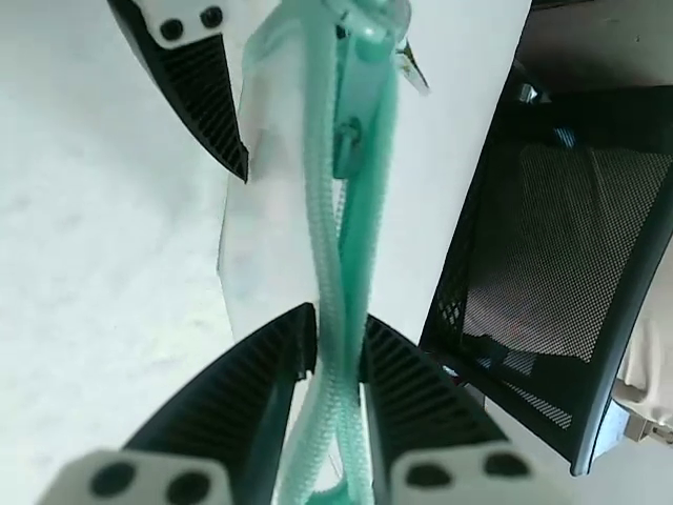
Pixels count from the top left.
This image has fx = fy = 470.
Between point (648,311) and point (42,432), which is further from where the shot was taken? point (648,311)
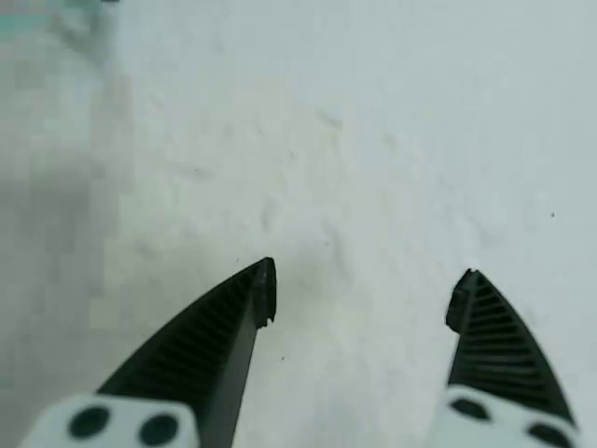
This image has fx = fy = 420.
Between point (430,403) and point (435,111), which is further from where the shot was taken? point (435,111)
